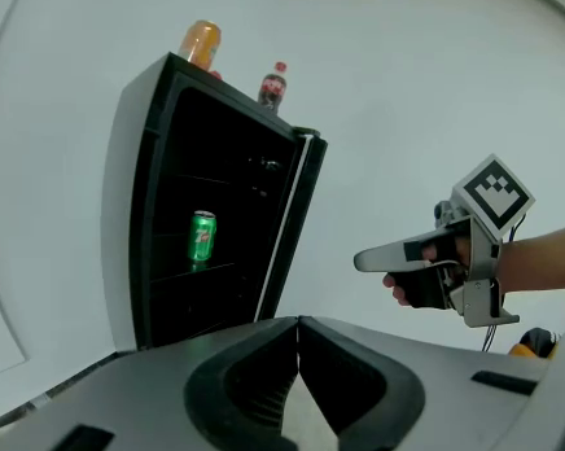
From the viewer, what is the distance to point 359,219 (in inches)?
29.28

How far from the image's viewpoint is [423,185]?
635 millimetres

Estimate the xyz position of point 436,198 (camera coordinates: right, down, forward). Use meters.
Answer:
(0.590, -0.099, 0.621)

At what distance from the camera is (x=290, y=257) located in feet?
1.839

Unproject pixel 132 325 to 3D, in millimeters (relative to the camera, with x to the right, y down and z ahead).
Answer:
(-274, 184, 294)

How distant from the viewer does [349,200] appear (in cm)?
74.9

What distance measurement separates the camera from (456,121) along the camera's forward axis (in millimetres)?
544

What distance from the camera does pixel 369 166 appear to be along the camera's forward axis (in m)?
0.702

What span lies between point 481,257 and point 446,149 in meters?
0.725

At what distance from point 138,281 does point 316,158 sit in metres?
0.468

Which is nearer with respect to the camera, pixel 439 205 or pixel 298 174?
pixel 439 205

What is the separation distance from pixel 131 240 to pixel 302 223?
39.6 centimetres

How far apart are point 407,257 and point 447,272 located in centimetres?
7.8

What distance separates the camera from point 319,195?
31.03 inches

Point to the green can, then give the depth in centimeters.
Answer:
(204, 237), 45.8 centimeters

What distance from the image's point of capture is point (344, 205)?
759 mm

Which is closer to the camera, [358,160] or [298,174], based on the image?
[298,174]

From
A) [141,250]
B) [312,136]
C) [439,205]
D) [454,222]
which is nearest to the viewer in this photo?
[454,222]
